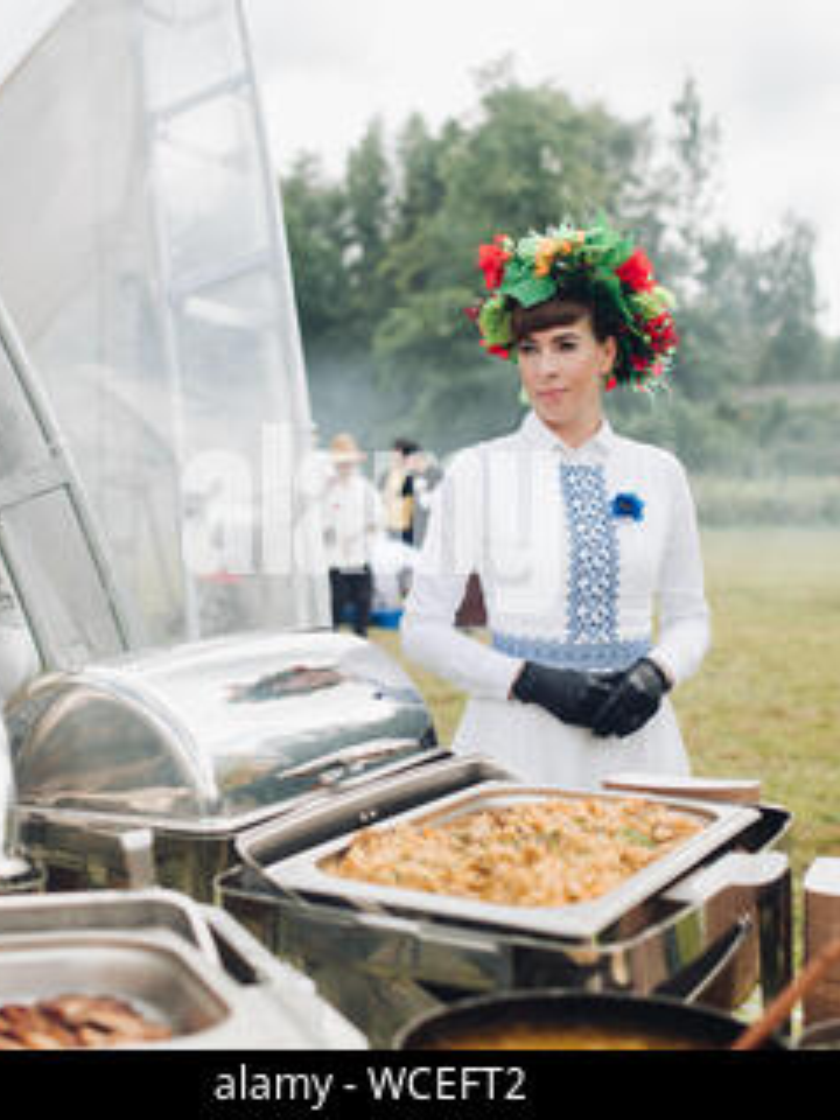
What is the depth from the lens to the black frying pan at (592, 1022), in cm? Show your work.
Edge pixels: (406, 1027), (750, 1024)
Actual size across the view ≈ 26.7 cm
Size in pixels = √((750 − 406)² + (1027 − 1024)²) = 344 px
Focal length ≈ 1140 px
Distance = focal length × actual size / size in pixels = 1140 × 26.7 / 344 = 88.5 cm
